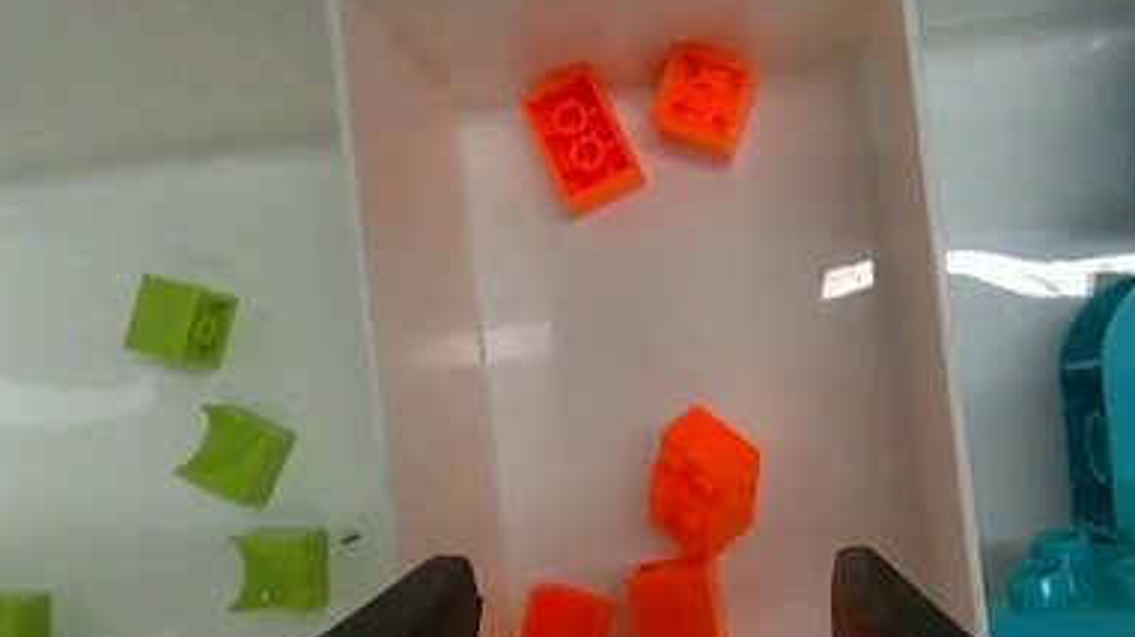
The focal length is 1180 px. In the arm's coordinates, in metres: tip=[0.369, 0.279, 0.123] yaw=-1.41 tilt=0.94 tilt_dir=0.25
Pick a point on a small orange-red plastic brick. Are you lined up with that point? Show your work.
Small orange-red plastic brick: at (704, 102)
Where the gripper would land, going straight down: (719, 549)
Gap right in the image ≈ 0.000 m
Gap up in the image ≈ 0.085 m
Image right, in the arm's axes = (cos(yaw), sin(yaw)) = (cos(-1.41), sin(-1.41)) = (0.160, -0.987)
Image up, in the arm's axes = (-sin(yaw), cos(yaw)) = (0.987, 0.160)
Move = gap right * image right + gap up * image up = 0.000 * (0.160, -0.987) + 0.085 * (0.987, 0.160) = (0.084, 0.014) m
Goal = tip + move = (0.369, 0.279) + (0.084, 0.014) = (0.453, 0.293) m
Distance to move = sqrt(0.084^2 + 0.014^2) = 0.085 m
Lined up (within 0.02 m)? 0.085 >= 0.02, so no
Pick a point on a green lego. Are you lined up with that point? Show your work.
Green lego: at (183, 319)
Where the gripper would land, going straight down: (719, 549)
Gap right in the image ≈ -0.107 m
Gap up in the image ≈ 0.047 m
Image right, in the arm's axes = (cos(yaw), sin(yaw)) = (cos(-1.41), sin(-1.41)) = (0.160, -0.987)
Image up, in the arm's axes = (-sin(yaw), cos(yaw)) = (0.987, 0.160)
Move = gap right * image right + gap up * image up = -0.107 * (0.160, -0.987) + 0.047 * (0.987, 0.160) = (0.029, 0.113) m
Goal = tip + move = (0.369, 0.279) + (0.029, 0.113) = (0.398, 0.392) m
Distance to move = sqrt(0.029^2 + 0.113^2) = 0.117 m
Lined up (within 0.02 m)? 0.117 >= 0.02, so no
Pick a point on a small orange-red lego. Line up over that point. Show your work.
Small orange-red lego: at (573, 120)
Where the gripper would land, going straight down: (719, 549)
Gap right in the image ≈ -0.028 m
Gap up in the image ≈ 0.086 m
Image right, in the arm's axes = (cos(yaw), sin(yaw)) = (cos(-1.41), sin(-1.41)) = (0.160, -0.987)
Image up, in the arm's axes = (-sin(yaw), cos(yaw)) = (0.987, 0.160)
Move = gap right * image right + gap up * image up = -0.028 * (0.160, -0.987) + 0.086 * (0.987, 0.160) = (0.080, 0.041) m
Goal = tip + move = (0.369, 0.279) + (0.080, 0.041) = (0.449, 0.320) m
Distance to move = sqrt(0.080^2 + 0.041^2) = 0.090 m
Lined up before the move (within 0.02 m)? 0.090 >= 0.02, so no
